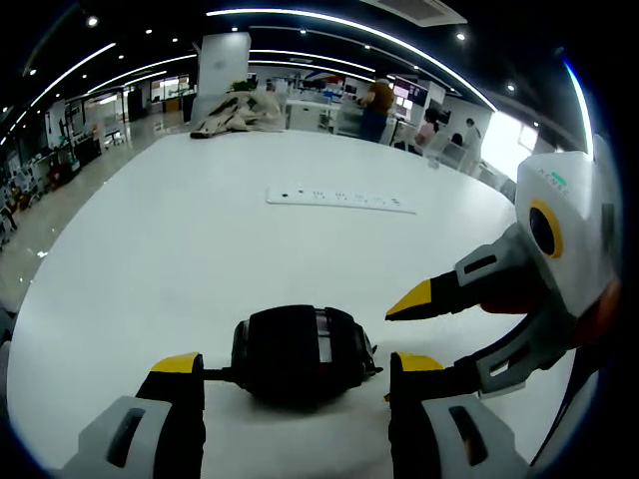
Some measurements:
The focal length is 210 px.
How far away from the viewer does the white tabletop @ (180,250) sit in mm?
=> 233mm
How far does point (384,353) lie from the point of view of this shot in mm?
=> 179mm
Distance between the black tape measure @ (299,350) and the white tabletop @ (180,250) please
I need it in mm.
=> 213mm
How far off is the beige jacket @ (241,111) from whoever took this picture in mm?
=> 710mm
What's the distance from my viewpoint to the black tape measure @ (299,350) in mm?
=> 97mm
What's the depth to the white power strip @ (339,200) in mm?
=> 373mm
